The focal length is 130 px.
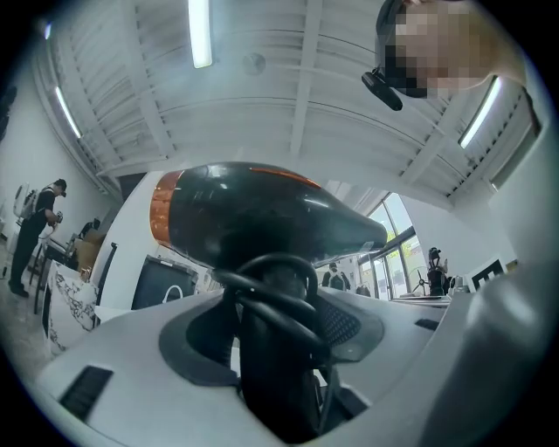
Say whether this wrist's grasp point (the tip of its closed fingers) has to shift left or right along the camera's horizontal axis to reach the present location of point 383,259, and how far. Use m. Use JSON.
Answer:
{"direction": "right", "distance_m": 4.141}

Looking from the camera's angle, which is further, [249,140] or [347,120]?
[249,140]

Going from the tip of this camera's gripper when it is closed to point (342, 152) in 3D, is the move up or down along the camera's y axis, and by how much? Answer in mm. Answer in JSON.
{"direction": "up", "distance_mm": 1014}

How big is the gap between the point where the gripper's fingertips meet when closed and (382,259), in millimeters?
6166

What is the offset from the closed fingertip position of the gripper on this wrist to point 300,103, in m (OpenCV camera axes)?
(0.205, -1.238, 0.904)

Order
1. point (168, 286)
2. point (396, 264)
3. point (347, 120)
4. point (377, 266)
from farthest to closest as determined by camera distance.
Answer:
point (377, 266), point (396, 264), point (347, 120), point (168, 286)

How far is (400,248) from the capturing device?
360.2cm

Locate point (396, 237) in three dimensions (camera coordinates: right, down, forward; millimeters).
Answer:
(4177, 471, 3784)

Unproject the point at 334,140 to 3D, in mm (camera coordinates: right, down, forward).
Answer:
(701, -1057, 1420)

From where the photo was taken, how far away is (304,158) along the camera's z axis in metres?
1.592

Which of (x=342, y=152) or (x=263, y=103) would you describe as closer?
(x=263, y=103)

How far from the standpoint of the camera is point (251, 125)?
1351 millimetres

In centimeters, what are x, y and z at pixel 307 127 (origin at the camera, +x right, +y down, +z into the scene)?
(33.0, -114.1, 134.1)

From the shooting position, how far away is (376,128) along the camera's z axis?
1183 mm

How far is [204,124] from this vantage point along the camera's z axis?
1.313m

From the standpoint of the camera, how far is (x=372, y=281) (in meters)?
4.726

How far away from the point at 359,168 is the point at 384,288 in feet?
16.148

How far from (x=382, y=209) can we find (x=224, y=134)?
614.9 centimetres

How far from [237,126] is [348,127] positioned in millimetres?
1344

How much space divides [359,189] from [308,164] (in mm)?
4707

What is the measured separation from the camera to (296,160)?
1.577 meters

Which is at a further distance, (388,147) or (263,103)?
(388,147)

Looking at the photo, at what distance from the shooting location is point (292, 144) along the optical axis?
55.44 inches

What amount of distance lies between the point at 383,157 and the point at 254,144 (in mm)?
1820

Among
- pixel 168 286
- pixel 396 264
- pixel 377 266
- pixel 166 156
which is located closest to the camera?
pixel 168 286

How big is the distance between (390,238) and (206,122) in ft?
20.175

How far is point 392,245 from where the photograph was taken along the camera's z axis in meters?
3.905
